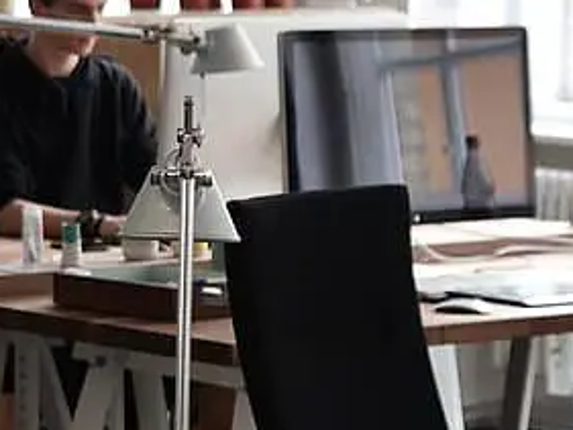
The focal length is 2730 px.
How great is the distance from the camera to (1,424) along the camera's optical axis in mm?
6096

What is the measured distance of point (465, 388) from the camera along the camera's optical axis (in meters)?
7.19

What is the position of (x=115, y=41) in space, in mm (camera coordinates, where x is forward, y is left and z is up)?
(6414, 400, 405)

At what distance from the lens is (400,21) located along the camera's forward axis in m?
6.22

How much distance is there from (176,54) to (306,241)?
1.39 m

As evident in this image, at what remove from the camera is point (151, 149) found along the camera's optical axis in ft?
18.5

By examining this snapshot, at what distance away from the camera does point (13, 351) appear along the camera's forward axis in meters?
5.23

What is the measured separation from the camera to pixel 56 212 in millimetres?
5242

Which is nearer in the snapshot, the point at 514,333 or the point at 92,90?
the point at 514,333

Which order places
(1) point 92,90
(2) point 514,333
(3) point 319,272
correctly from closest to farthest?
(3) point 319,272 < (2) point 514,333 < (1) point 92,90

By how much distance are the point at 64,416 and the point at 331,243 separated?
1.84 meters

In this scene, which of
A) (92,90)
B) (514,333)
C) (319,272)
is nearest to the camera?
(319,272)

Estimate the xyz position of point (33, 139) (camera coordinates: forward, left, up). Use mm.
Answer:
(5521, 508, 152)

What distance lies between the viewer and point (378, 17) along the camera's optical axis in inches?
249

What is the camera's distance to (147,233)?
2580 mm

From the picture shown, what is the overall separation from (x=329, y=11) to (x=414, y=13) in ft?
3.74

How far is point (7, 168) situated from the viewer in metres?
5.43

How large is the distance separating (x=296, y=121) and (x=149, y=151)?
1037 millimetres

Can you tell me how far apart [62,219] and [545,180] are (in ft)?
7.15

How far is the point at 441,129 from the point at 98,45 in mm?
1613

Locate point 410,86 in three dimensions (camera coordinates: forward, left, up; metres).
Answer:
(4.86, -0.22, 0.23)

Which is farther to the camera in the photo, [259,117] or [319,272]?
[259,117]

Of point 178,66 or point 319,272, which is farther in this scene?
point 178,66
